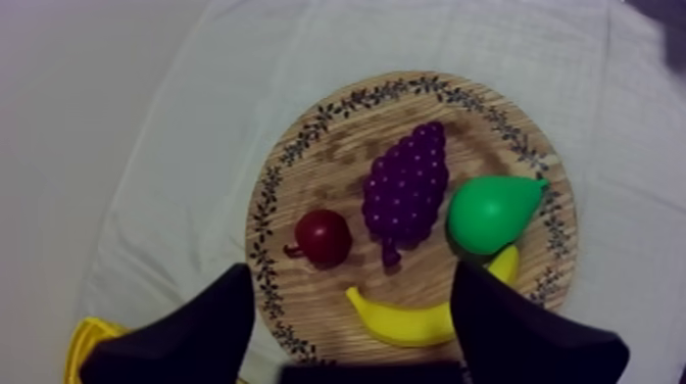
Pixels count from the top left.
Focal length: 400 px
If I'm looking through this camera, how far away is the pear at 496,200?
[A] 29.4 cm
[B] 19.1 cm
A
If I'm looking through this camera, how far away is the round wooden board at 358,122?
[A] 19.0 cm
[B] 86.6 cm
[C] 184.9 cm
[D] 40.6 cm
D
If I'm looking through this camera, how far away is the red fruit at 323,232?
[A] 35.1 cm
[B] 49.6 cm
A
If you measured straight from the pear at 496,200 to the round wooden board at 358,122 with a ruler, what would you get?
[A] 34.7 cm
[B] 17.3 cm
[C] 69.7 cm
B
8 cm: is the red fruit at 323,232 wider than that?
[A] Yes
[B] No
B
